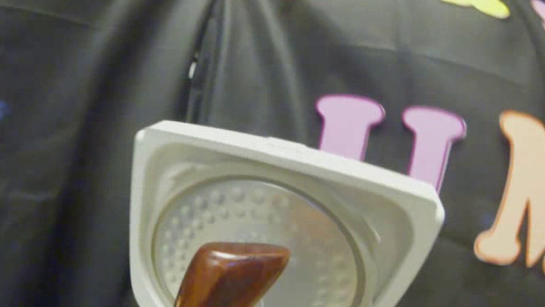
depth from camera for the surface at (216,76)
[millimetres] Answer in JSON.

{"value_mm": 635}

what is distance of the point at (212,306) to the camera
[millimetres] Answer in JSON.

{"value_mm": 72}

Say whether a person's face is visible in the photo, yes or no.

No, there is no face in view.

Between the surface at (47,138) and the surface at (122,145), how much farther out is the latter? [millimetres] Answer in JSON.

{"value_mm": 139}

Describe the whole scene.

A pale, squarish object with a round, bumpy panel is in front of a dark cloth, with a glossy reddish-brown piece in front of the panel. Colorful letter shapes are on the cloth, including a purple one and an orange one, and part of a yellow-green shape shows at the top edge.

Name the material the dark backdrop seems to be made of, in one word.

Fabric

